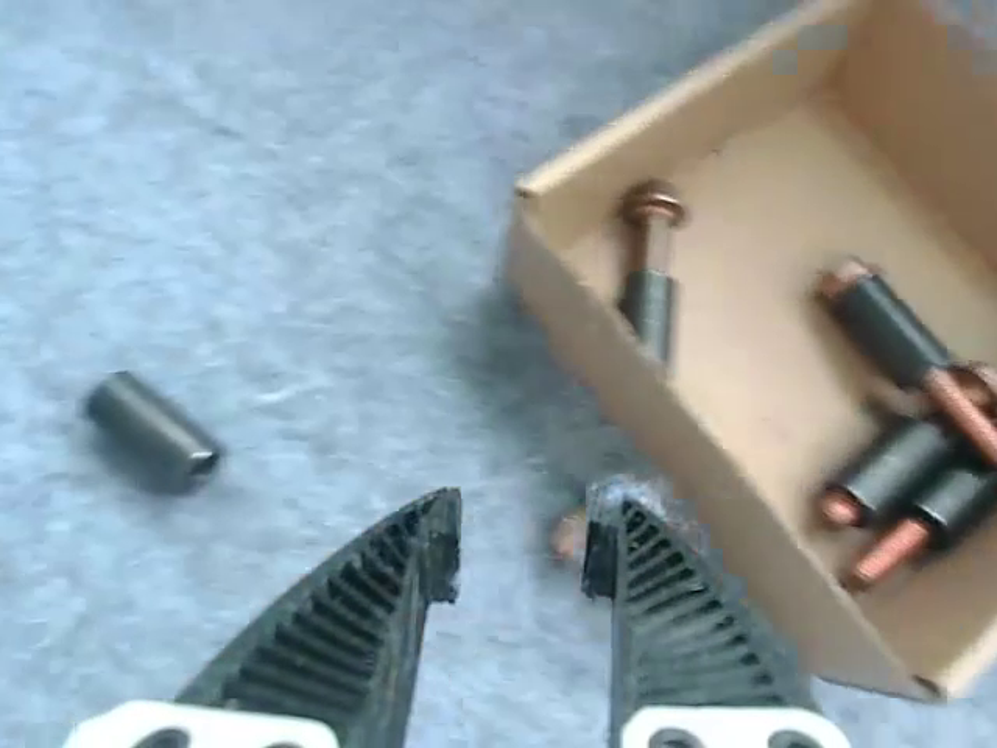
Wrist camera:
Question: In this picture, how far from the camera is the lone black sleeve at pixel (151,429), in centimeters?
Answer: Looks like 18.5 centimeters.

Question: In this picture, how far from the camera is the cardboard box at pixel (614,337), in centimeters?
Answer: Looks like 18.0 centimeters.

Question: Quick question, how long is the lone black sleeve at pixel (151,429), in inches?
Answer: Best guess, 1.5 inches.

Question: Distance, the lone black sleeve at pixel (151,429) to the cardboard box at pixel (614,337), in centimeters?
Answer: They're about 12.3 centimeters apart.

